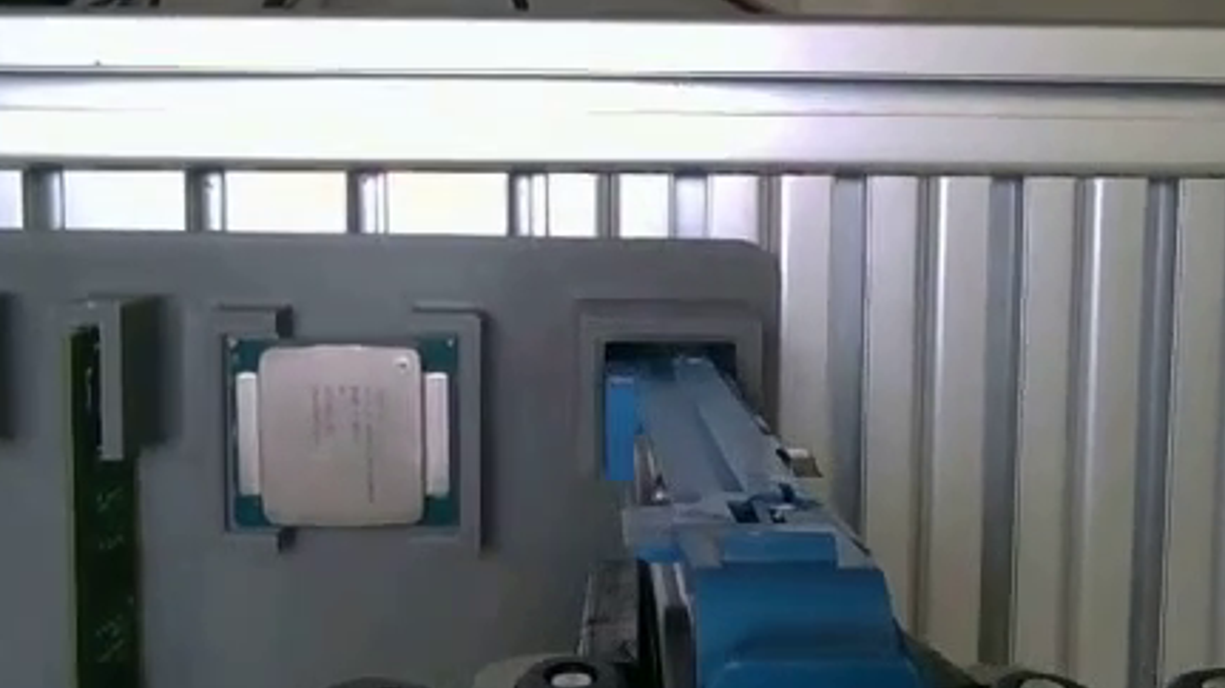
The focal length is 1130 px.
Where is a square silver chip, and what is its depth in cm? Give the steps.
Position in the image: (339, 402)
Edge pixels: (342, 345), (342, 524)
Size in pixels = 524 - 345 = 179 px
Real size ≈ 4.2 cm
Distance from the camera = focal length × real size / size in pixels = 1130 × 4.2 / 179 = 26.5 cm
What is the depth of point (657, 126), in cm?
28.2
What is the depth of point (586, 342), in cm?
26.0
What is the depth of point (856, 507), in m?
0.289
